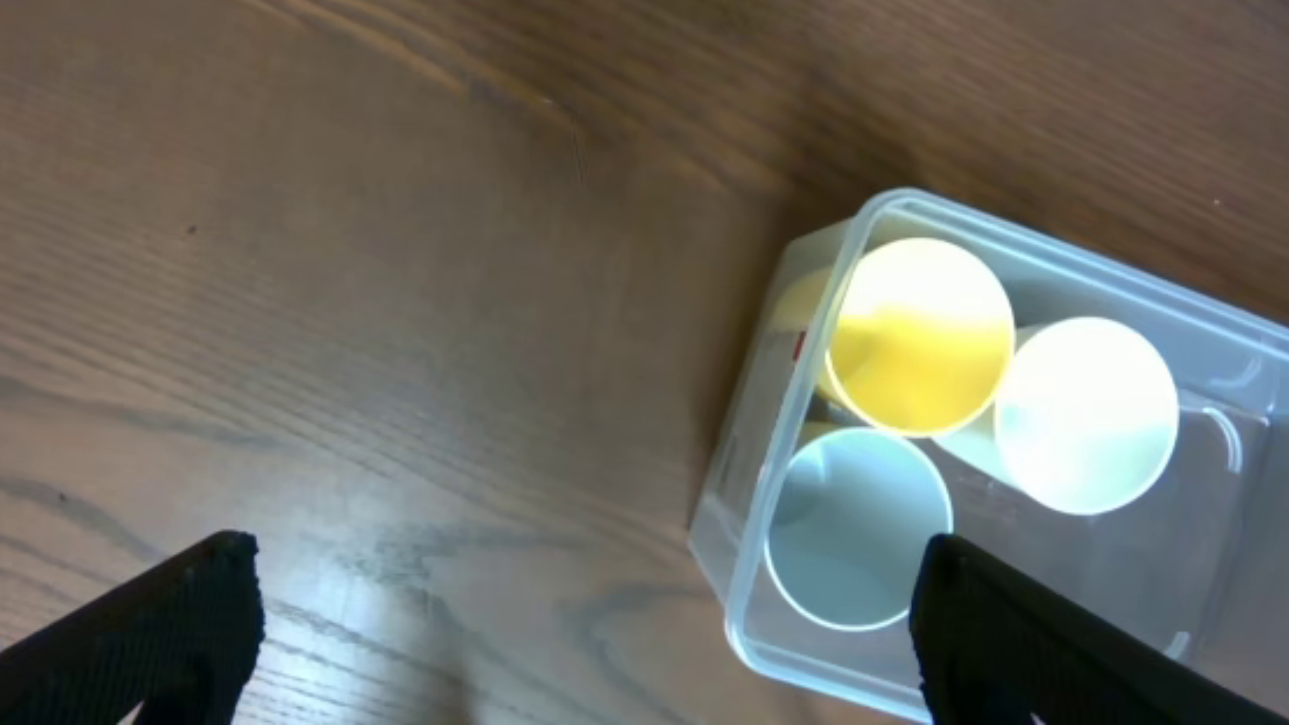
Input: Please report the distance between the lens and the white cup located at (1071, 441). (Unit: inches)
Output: 11.4 in
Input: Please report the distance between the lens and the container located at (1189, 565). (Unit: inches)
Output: 15.8 in
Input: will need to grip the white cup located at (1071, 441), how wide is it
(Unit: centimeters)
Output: 7.3 cm
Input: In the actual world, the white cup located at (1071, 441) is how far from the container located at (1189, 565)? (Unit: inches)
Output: 7.8 in
